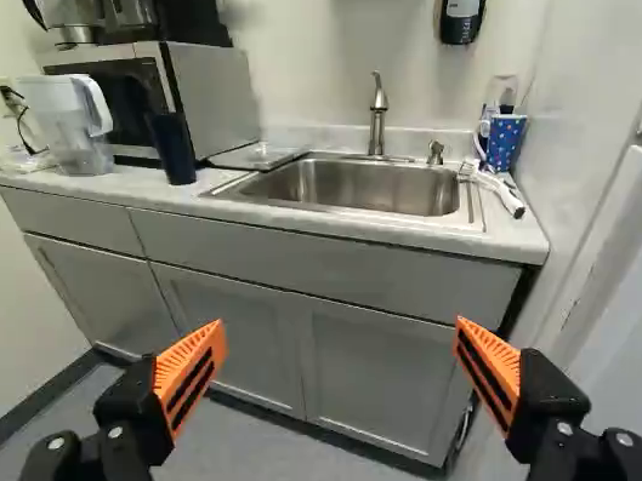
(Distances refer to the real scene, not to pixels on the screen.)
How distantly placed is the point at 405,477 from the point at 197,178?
104.9cm

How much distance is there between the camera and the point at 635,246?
26.5 cm

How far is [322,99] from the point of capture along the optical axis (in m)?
1.042

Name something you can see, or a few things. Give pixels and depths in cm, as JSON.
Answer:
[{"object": "tray", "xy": [257, 158], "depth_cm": 97.1}, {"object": "microwave", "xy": [211, 89], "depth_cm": 92.9}, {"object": "sink", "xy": [364, 185], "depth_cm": 93.7}, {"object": "spotted cup", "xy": [504, 142], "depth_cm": 74.4}, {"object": "dark cup", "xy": [174, 150], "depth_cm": 74.0}]

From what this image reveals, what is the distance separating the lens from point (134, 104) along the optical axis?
0.868 metres

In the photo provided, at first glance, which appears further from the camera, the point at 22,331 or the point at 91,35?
the point at 22,331

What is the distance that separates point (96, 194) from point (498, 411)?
3.113 feet

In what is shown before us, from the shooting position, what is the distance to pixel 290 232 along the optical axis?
0.602 m

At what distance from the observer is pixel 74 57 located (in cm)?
85.7

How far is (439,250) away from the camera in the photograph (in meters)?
0.496

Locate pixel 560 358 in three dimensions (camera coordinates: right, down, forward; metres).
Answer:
(0.313, 0.154, 0.347)

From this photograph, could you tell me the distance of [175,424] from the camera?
0.409ft

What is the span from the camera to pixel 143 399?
10.8 centimetres

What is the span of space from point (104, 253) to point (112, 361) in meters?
0.695

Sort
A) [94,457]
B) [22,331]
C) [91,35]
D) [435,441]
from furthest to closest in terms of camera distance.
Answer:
[22,331], [91,35], [435,441], [94,457]

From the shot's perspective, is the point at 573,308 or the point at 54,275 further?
the point at 54,275

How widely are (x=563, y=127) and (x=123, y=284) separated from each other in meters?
1.158

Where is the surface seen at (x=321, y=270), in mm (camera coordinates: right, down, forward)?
(1, 66, 618)
